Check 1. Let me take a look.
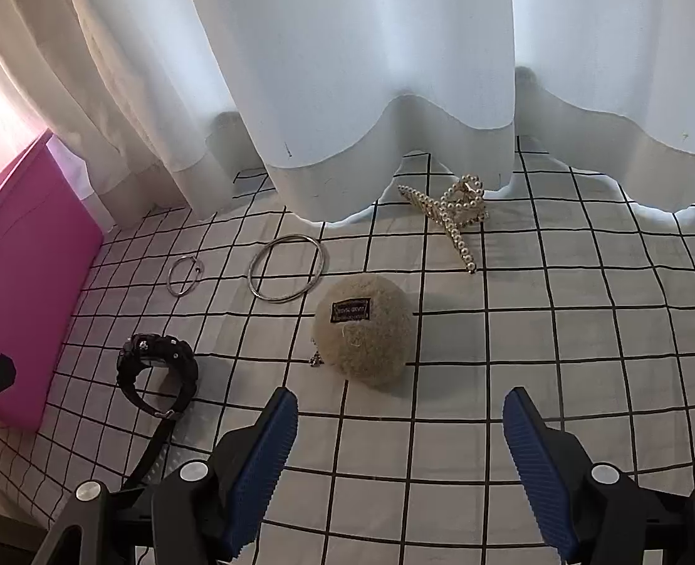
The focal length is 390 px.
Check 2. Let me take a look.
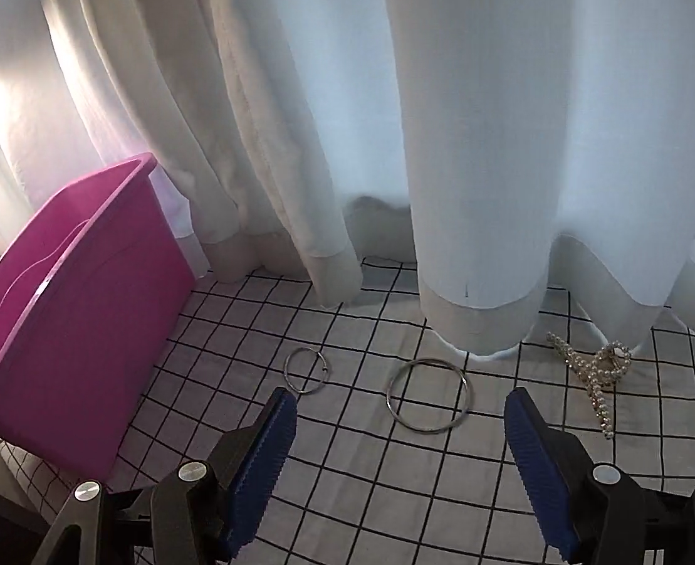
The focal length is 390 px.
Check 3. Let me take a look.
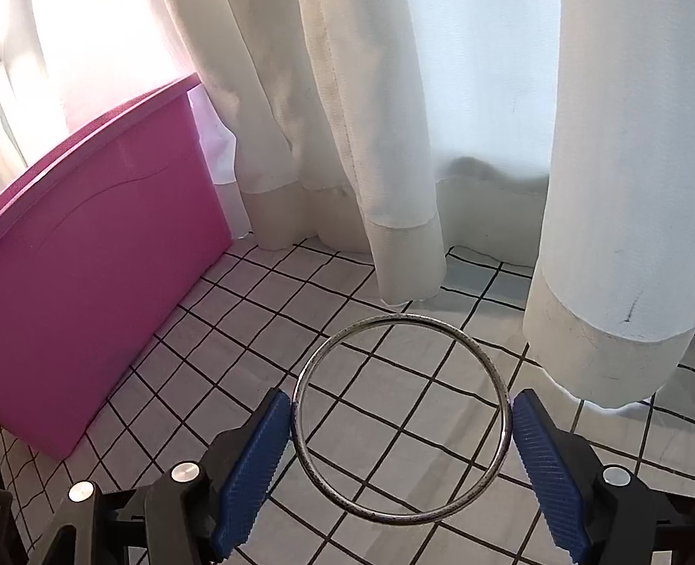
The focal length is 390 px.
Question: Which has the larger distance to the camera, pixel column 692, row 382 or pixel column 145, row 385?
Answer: Pixel column 145, row 385

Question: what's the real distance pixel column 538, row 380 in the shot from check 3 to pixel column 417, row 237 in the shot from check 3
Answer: ~12.0cm

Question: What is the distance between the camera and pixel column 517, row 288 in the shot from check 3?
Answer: ~27.3cm

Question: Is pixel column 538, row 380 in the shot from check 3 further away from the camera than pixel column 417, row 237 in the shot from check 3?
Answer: No

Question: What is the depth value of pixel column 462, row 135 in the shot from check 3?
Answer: ~24.9cm

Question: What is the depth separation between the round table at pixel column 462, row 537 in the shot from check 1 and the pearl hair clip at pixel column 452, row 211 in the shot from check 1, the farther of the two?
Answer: ~11.4cm

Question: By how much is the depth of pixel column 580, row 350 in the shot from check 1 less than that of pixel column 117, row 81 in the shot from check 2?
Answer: 7.3cm

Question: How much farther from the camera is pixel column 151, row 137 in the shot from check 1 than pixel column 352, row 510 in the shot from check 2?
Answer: 7.5cm

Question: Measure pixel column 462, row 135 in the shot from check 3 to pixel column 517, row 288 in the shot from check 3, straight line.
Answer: ~12.2cm

